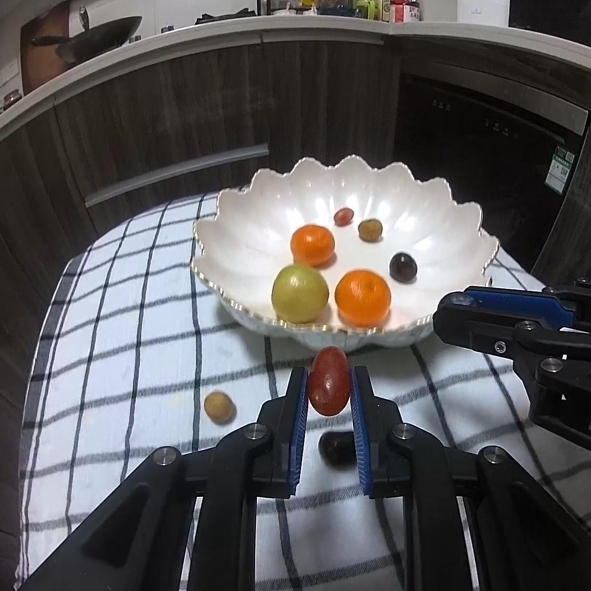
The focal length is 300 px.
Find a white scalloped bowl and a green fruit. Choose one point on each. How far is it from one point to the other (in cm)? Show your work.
White scalloped bowl: pixel (244, 244), depth ≈ 31.1 cm
Green fruit: pixel (301, 292), depth ≈ 22.6 cm
Difference in the image plane ≈ 8.9 cm
Depth difference = 31.1 − 22.6 = 8.5 cm
Total distance = √(difference in the image plane² + depth difference²) = √(8.9² + 8.5²) = 12.3 cm
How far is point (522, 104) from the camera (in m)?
0.390
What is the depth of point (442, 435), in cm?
18.8
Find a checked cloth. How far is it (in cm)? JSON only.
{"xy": [136, 342], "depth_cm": 24.2}
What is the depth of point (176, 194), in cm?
76.0
